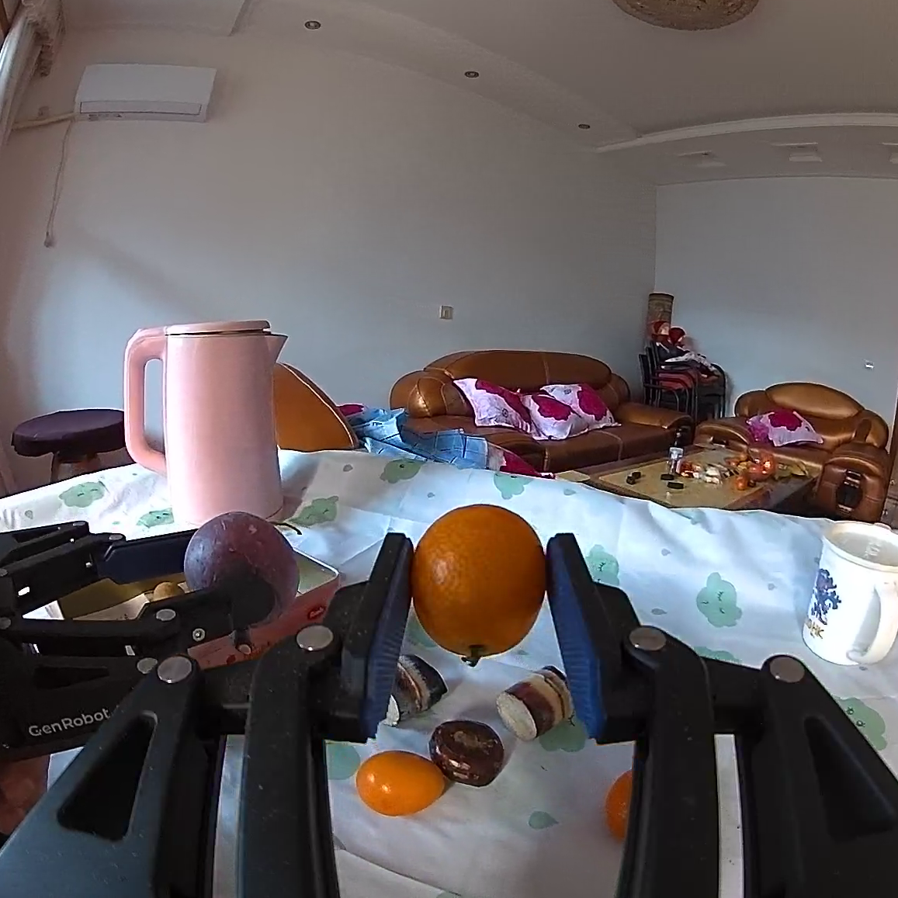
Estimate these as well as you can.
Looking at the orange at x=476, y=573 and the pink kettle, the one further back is the pink kettle.
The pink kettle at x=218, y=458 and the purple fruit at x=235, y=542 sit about 32.9cm from each other.
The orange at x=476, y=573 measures 3.5cm across.
